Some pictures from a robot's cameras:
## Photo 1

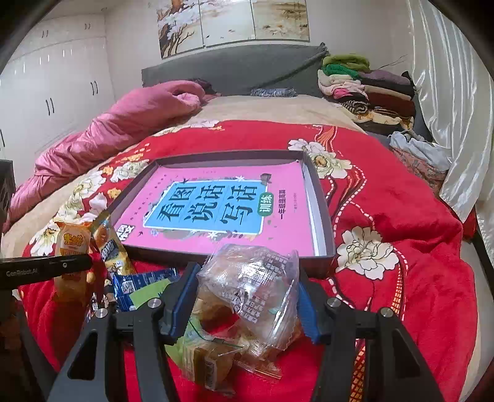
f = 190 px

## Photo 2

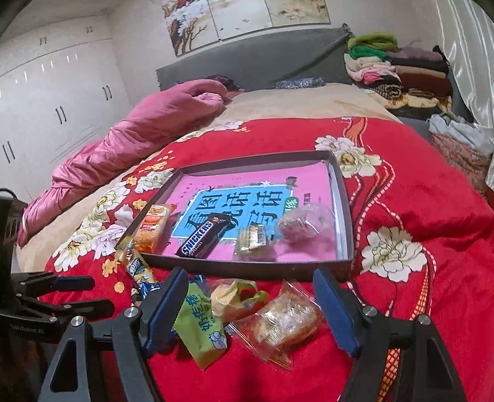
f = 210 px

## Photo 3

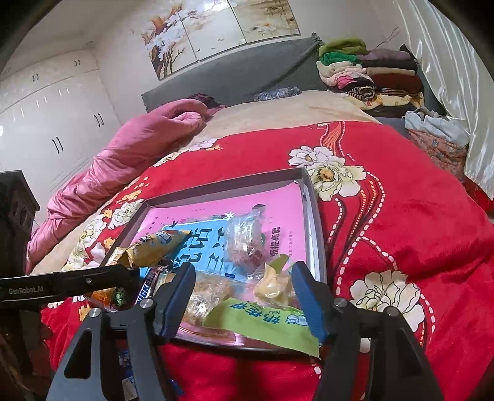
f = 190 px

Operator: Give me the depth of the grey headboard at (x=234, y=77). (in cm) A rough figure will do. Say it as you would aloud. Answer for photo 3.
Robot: one hundred fifty-eight centimetres
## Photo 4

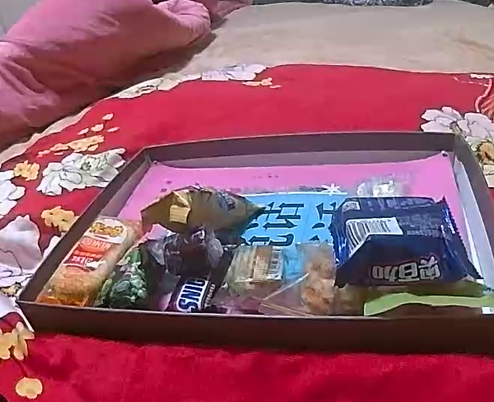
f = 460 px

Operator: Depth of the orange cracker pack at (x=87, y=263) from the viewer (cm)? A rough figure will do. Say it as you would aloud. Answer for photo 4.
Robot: thirty centimetres
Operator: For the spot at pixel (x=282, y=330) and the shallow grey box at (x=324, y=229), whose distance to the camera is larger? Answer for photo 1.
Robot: the shallow grey box at (x=324, y=229)
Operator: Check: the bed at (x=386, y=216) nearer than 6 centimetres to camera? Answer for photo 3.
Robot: nope
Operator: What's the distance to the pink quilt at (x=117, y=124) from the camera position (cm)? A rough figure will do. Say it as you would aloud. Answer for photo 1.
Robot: fifty-nine centimetres
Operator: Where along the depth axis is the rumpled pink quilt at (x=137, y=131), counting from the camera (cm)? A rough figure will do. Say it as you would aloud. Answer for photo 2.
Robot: seventy-two centimetres
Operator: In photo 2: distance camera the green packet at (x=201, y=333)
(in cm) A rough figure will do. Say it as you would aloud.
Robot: fifteen centimetres
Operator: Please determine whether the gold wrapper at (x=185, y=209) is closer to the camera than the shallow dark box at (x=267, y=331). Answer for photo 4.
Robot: nope
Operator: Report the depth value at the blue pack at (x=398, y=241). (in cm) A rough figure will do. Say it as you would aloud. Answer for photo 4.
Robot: twenty-one centimetres
